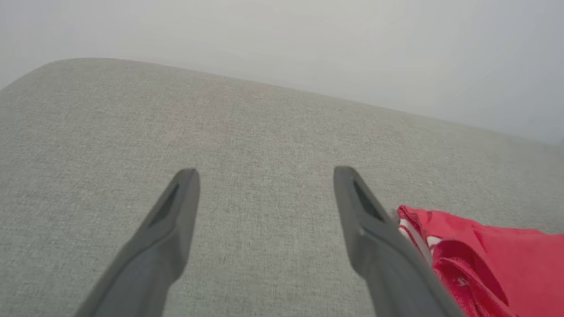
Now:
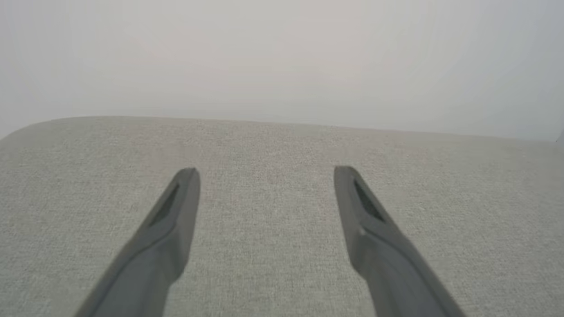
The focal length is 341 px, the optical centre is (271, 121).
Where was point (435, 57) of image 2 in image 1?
[456, 49]
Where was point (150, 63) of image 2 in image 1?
[180, 16]
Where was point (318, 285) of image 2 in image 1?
[335, 232]
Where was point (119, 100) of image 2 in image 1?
[144, 49]
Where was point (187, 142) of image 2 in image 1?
[217, 95]
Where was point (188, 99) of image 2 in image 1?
[211, 57]
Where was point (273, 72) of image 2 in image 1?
[297, 42]
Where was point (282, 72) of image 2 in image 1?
[306, 43]
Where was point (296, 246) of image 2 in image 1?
[316, 198]
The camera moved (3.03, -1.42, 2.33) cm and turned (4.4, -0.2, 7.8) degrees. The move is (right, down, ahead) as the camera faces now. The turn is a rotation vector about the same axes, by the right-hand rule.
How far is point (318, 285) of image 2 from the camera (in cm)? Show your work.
Same point in image 1: (335, 232)
Lens distortion: small
Corrected for the turn = (335, 232) rotated by (-4.4, 0.2, -7.8) degrees = (355, 252)
Disparity in x = 355 - 318 = 37 px
Pixels from centre = 355 - 271 = 84 px
Depth = (focal length * move right - pixels from centre * move ahead) / disparity = (341 * 3.03 - 84 * 2.33) / 37 = (1033.23 - 195.72) / 37 = 837.51 / 37 = 22.6 cm
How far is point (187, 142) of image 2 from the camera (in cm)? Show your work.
Same point in image 1: (217, 95)
Lens distortion: small
Corrected for the turn = (217, 95) rotated by (-4.4, 0.2, -7.8) degrees = (217, 129)
Disparity in x = 217 - 187 = 30 px
Pixels from centre = 217 - 271 = -54 px
Depth = (focal length * move right - pixels from centre * move ahead) / disparity = (341 * 3.03 - (-54) * 2.33) / 30 = (1033.23 - (-125.82)) / 30 = 1159.05 / 30 = 38.6 cm
